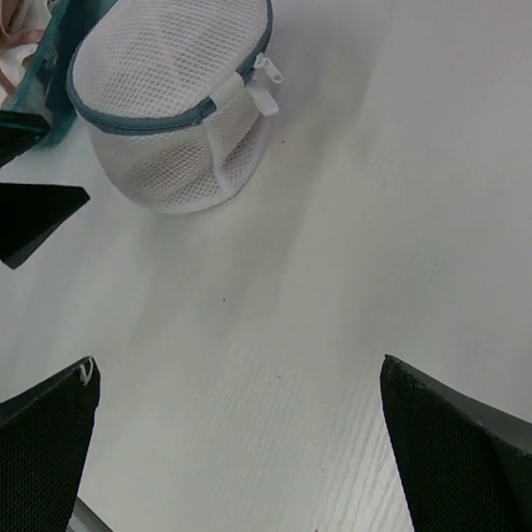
1. How big is the sideways gap from the hand to the laundry bag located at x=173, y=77, and which way (centimetres)? Answer in a sentence.
Compared with the fingertips, the laundry bag sits off to the side by 4.1 cm to the left.
2. What is the remaining forward travel for the fingers to reach the laundry bag (centimetres)? Answer in a sentence.
For the fingertips to be even with the laundry bag, the arm must advance 22.5 cm.
